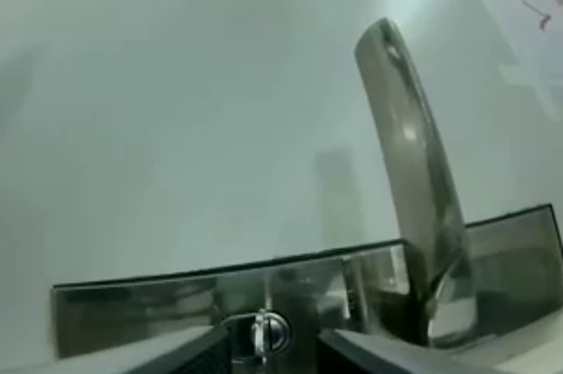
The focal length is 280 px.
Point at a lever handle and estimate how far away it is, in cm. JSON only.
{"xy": [406, 156], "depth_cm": 9.6}
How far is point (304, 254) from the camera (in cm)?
14.5
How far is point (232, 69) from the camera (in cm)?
18.4
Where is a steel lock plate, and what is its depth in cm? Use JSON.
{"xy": [126, 310], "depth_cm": 13.5}
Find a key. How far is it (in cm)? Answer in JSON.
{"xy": [263, 334], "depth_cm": 12.5}
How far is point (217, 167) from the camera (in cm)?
16.3
